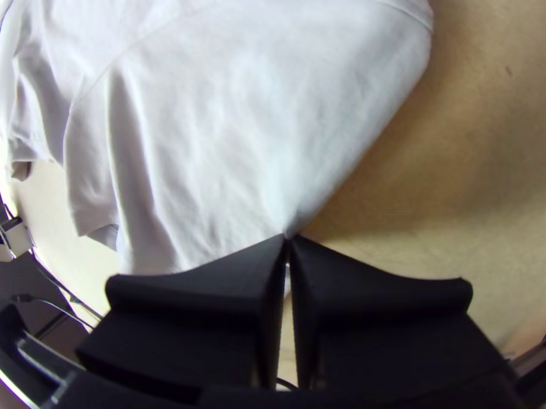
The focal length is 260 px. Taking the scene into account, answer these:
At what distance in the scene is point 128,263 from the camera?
5.79 inches

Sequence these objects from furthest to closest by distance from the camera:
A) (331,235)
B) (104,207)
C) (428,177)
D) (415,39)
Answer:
(104,207), (331,235), (428,177), (415,39)

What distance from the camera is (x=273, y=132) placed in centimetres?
9.3

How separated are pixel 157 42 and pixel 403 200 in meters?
0.13

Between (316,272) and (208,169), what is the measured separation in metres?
0.07

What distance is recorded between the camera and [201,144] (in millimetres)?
107

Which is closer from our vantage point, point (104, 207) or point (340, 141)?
point (340, 141)

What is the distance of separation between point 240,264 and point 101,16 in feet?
0.53

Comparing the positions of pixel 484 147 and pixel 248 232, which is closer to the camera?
pixel 484 147

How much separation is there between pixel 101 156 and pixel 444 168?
17.8 cm

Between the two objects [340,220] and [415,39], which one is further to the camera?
[340,220]

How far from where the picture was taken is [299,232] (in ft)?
0.35

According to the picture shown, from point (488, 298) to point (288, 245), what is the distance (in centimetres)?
11.6

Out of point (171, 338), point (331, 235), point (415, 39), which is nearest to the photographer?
point (171, 338)

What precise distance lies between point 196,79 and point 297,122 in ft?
0.16

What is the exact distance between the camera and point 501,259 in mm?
87

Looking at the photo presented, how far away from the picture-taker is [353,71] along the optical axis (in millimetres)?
74

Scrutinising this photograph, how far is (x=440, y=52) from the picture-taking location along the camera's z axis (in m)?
0.07

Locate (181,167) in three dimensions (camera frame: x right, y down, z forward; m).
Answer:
(-0.042, -0.016, 0.115)

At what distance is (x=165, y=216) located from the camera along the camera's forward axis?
0.13 m

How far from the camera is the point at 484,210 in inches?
3.23

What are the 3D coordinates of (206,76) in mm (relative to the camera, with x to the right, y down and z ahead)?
(-28, -51, 94)

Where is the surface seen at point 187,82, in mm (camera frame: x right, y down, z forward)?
(-37, -51, 98)
